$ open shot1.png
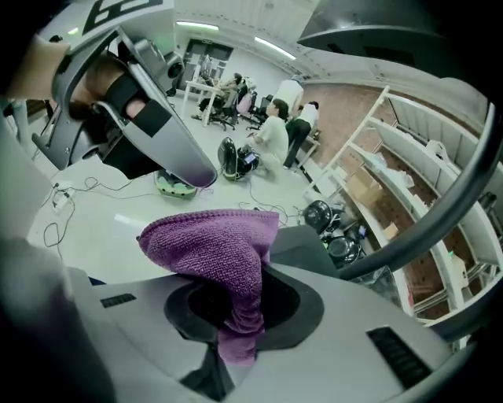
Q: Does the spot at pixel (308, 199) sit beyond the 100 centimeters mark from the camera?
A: yes
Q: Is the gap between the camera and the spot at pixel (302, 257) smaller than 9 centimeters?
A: no
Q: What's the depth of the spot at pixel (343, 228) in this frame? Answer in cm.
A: approximately 129 centimeters
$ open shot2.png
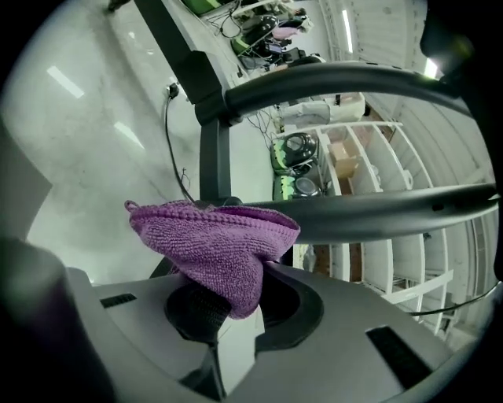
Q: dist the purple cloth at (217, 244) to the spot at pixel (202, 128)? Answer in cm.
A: approximately 19 centimeters
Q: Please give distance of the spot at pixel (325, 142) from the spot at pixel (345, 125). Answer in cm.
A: approximately 42 centimeters
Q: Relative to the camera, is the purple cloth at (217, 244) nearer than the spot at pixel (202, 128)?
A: yes
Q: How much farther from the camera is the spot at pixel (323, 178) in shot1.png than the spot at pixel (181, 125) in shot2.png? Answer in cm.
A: 196 centimeters
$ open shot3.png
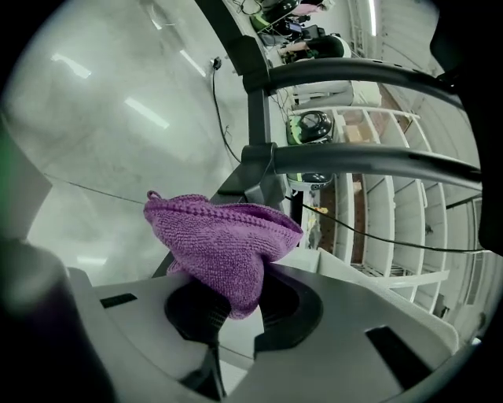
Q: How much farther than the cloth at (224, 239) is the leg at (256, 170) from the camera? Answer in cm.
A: approximately 10 centimeters
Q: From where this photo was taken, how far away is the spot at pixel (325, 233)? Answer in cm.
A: approximately 146 centimeters
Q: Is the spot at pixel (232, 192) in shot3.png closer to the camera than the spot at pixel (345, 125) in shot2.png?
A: yes
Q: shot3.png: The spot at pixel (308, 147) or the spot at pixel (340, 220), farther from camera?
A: the spot at pixel (340, 220)
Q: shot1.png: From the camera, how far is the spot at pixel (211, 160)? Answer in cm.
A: approximately 141 centimeters
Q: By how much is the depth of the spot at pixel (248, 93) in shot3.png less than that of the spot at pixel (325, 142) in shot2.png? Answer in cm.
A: 106 centimeters
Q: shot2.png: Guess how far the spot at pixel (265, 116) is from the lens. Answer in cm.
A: approximately 112 centimeters
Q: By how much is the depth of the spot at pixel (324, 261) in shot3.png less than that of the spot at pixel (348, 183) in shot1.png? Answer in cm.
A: 44 centimeters
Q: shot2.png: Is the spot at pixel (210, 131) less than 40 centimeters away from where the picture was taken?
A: yes
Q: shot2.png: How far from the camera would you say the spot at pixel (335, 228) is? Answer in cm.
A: approximately 9 centimeters
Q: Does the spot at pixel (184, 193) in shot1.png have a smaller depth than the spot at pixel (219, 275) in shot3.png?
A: no
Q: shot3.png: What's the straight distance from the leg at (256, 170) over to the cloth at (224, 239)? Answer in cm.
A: approximately 13 centimeters
